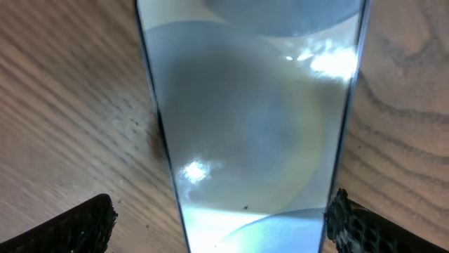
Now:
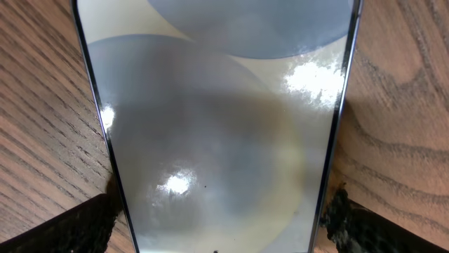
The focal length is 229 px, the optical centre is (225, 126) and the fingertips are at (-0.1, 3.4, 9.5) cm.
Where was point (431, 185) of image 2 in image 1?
[441, 147]
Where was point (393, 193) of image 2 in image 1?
[405, 155]
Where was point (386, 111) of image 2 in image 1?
[397, 80]
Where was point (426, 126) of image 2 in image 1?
[435, 93]
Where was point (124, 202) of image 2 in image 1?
[170, 165]
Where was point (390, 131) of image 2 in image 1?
[401, 99]
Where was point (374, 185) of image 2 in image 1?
[387, 149]
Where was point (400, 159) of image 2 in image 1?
[410, 125]
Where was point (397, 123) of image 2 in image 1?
[407, 91]
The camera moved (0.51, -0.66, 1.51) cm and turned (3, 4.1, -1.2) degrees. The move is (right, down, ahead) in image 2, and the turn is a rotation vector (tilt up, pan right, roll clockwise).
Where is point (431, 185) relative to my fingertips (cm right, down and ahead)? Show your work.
Match in image 1: (441, 147)
Lens distortion: small
With the camera's turn undone = (441, 147) rotated by (-3, -4.1, 1.2) degrees = (413, 162)
Disparity in y = 162 - 185 = -23 px
Pixels from centre = 162 - 126 = 36 px
Depth = (focal length · move down - pixels from centre · move ahead) / disparity = (229 · (-0.66) - 36 · 1.51) / (-23) = (-151.14 - 54.36) / (-23) = -205.5 / (-23) = 8.9 cm
Right of the camera ≈ 8.2 cm
Down from the camera ≈ 2.3 cm
Offset = (right, down, depth) - fingertips = (8.2, 2.3, 8.9) - (-0.1, 3.4, 9.5) = (8.3, -1.1, -0.6) cm
Is that point where the fingertips would close? no
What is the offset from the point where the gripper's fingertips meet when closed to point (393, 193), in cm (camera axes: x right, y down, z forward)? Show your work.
Match in image 1: (405, 155)
Lens distortion: small
With the camera's turn undone = (405, 155) rotated by (-3, -4.1, 1.2) degrees = (380, 169)
Disparity in y = 169 - 193 = -24 px
Pixels from centre = 169 - 126 = 43 px
Depth = (focal length · move down - pixels from centre · move ahead) / disparity = (229 · (-0.66) - 43 · 1.51) / (-24) = (-151.14 - 64.93) / (-24) = -216.07 / (-24) = 9.0 cm
Right of the camera = (x - centre x) · depth / focal length = (393 - 225) · 9.0 / 229 = 6.6 cm
Down from the camera = (y - centre y) · depth / focal length = (193 - 126) · 9.0 / 229 = 2.6 cm
Offset = (right, down, depth) - fingertips = (6.6, 2.6, 9.0) - (-0.1, 3.4, 9.5) = (6.7, -0.8, -0.5) cm
Is that point where the fingertips would close? no
